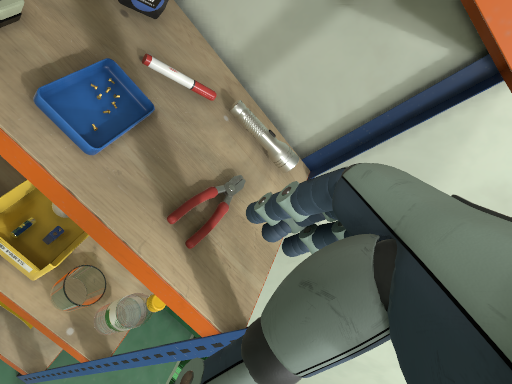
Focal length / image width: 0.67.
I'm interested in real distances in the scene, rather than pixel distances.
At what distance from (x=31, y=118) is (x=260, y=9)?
445 millimetres

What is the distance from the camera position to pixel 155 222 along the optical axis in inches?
17.54

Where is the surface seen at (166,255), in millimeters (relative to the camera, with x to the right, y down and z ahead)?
(-113, 80, 438)

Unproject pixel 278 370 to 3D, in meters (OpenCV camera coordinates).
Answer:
(0.006, 0.044, 0.086)

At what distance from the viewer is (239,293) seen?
49.9 cm

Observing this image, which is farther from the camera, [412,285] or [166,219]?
[166,219]

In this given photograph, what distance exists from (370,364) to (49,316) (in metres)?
0.999

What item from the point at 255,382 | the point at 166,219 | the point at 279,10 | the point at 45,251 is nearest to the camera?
the point at 255,382

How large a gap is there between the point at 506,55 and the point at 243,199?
0.442m

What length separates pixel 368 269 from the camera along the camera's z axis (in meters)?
0.075

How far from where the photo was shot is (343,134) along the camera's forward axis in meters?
0.730

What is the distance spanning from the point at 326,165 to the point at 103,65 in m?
0.473

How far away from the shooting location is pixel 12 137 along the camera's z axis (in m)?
0.363

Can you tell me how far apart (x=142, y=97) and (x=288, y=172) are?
335mm

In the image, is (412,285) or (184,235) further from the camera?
(184,235)

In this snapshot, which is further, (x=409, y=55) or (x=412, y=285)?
(x=409, y=55)

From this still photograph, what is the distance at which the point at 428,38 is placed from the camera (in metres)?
0.579

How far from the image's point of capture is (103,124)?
445 millimetres

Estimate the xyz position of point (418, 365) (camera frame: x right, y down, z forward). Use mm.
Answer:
(29, 31, 63)

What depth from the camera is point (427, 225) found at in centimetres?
7.3

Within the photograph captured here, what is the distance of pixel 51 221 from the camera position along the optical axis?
0.757 meters

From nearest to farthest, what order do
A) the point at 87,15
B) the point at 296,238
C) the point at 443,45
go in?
1. the point at 296,238
2. the point at 87,15
3. the point at 443,45

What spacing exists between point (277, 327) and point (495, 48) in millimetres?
642
